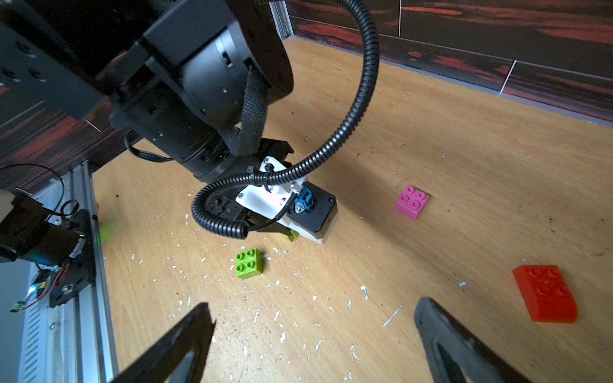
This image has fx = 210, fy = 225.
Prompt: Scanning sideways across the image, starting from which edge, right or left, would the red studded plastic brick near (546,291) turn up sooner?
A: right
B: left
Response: A: right

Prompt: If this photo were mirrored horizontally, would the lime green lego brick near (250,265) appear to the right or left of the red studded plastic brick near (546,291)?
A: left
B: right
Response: B: right

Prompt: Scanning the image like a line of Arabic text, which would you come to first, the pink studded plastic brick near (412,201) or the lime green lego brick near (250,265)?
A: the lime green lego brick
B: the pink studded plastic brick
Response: B: the pink studded plastic brick

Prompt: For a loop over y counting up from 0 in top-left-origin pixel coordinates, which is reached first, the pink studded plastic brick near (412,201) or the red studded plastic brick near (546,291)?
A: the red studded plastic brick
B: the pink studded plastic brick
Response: B: the pink studded plastic brick

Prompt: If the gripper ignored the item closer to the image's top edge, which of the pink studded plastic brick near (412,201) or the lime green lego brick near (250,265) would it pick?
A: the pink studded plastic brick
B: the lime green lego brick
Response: B: the lime green lego brick

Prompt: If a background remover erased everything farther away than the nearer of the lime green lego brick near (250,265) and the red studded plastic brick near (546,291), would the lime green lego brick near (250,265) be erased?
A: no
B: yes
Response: B: yes

